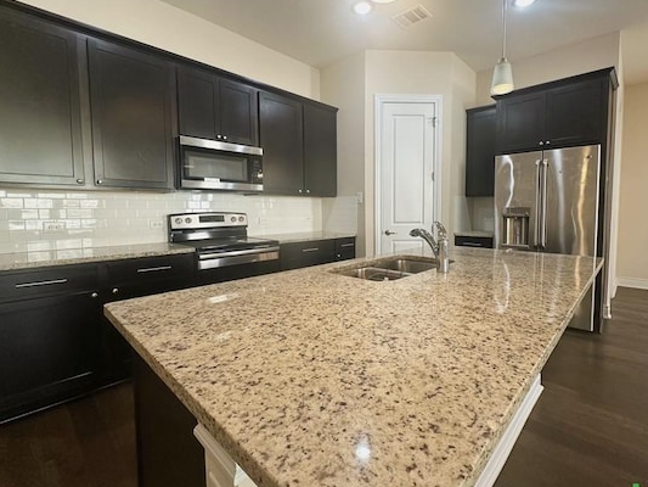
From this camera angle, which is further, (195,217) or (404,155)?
(404,155)

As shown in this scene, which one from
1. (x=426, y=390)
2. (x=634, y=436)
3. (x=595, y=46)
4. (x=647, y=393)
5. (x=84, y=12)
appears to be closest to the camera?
(x=426, y=390)

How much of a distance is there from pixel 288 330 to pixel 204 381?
254 mm

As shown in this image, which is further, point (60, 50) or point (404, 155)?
point (404, 155)

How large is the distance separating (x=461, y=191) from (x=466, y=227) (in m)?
0.48

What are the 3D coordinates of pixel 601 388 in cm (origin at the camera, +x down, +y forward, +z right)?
(95, 202, 183)

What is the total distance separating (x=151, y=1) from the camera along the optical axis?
8.88 feet

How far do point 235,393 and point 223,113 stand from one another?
285 cm

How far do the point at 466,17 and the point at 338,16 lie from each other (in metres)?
1.17

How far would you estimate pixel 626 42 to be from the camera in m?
3.02

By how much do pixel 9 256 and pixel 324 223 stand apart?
2817 millimetres

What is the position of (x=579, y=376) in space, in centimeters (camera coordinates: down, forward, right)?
(94, 219, 182)

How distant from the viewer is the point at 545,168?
2995 millimetres

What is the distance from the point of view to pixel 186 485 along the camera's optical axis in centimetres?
86

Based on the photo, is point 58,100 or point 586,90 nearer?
point 58,100

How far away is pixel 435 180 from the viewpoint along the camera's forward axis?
357cm

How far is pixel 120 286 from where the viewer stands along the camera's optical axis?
2.20 meters

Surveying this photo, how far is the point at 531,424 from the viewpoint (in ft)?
5.77

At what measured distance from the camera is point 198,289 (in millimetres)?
1280

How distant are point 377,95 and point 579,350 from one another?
10.3 ft

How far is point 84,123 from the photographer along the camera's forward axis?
7.31 ft

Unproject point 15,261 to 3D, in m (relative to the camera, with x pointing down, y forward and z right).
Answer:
(0.09, 1.91, -1.68)

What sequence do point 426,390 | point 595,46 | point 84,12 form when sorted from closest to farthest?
point 426,390 < point 84,12 < point 595,46
